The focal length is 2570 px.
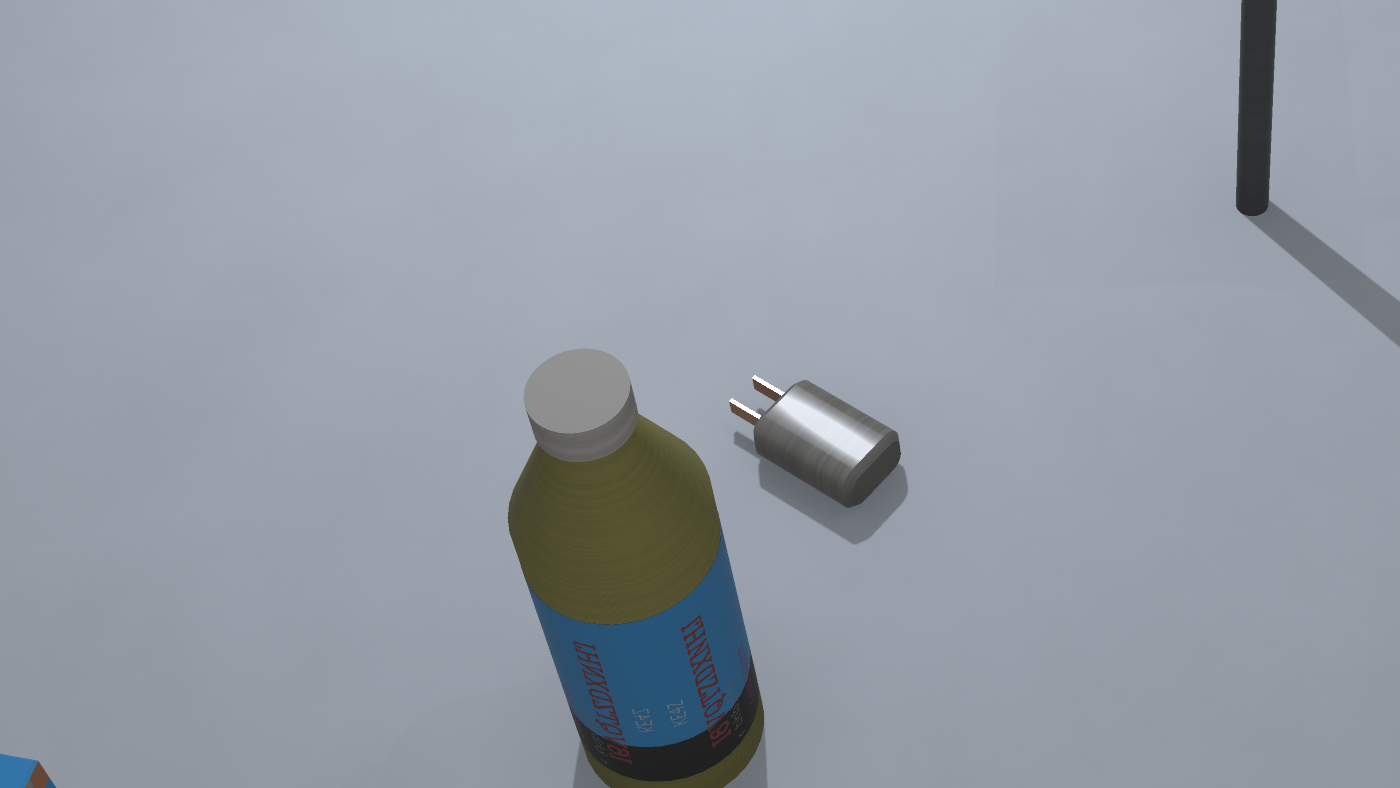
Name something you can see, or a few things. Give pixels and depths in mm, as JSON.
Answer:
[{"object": "charger", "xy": [822, 441], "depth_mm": 887}]

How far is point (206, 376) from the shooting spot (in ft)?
3.19

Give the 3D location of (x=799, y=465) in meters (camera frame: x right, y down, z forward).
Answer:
(0.034, 0.025, 0.889)

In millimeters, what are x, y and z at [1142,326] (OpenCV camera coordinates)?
(159, -24, 924)

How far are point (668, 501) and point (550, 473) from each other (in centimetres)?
3.5

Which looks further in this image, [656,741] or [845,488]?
[845,488]

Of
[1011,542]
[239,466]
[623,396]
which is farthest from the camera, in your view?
[239,466]

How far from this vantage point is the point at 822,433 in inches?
35.01

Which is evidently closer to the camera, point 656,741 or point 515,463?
point 656,741

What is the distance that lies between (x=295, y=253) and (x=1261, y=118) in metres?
0.37

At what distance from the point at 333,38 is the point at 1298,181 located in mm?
403

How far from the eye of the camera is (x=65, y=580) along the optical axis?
0.92m

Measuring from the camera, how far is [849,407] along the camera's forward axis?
2.940ft

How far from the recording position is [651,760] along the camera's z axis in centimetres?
80.7

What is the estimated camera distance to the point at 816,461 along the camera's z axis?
2.899ft

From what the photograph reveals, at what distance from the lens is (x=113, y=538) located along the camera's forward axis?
3.052 ft

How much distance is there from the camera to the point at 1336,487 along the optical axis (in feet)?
2.85
